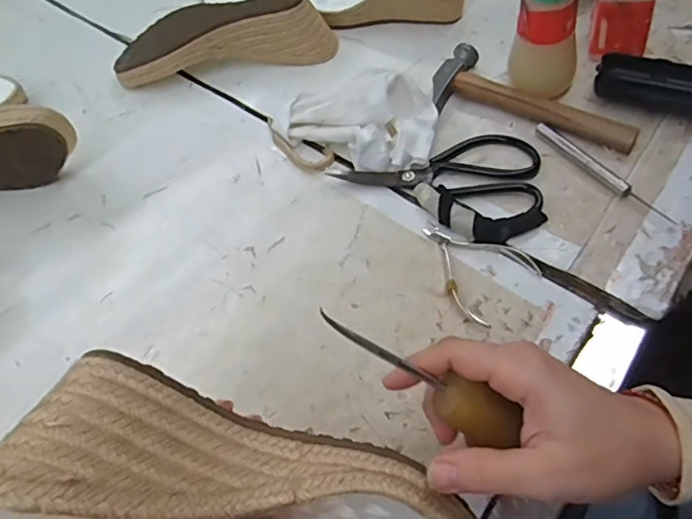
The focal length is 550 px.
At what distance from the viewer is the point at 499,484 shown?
26.6 centimetres

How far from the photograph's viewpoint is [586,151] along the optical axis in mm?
461

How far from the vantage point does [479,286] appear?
43.5 centimetres

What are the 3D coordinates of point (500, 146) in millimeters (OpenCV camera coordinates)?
(144, -105, 488)

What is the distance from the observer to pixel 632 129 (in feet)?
1.49

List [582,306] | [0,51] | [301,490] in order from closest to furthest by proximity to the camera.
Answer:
1. [301,490]
2. [582,306]
3. [0,51]

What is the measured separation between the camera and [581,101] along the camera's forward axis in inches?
19.91

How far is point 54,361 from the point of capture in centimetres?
47.5

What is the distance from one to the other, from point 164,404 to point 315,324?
18.2cm

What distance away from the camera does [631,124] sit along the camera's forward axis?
476mm

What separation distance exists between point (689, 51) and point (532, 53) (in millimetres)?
174

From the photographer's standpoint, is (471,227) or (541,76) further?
(541,76)

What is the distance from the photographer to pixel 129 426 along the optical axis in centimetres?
25.4

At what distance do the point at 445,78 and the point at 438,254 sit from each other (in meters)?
0.19

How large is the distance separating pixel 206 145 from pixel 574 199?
0.36 m

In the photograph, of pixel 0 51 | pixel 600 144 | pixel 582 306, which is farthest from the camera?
pixel 0 51

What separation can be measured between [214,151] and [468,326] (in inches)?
12.17

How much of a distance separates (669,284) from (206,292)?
14.55 inches

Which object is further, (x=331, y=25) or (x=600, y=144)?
(x=331, y=25)

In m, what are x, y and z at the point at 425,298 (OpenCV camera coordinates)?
(0.064, 0.030, 0.437)

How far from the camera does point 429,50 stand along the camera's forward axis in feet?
1.90

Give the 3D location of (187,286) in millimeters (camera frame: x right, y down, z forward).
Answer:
(-131, 21, 484)

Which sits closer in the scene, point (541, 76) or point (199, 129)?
point (541, 76)
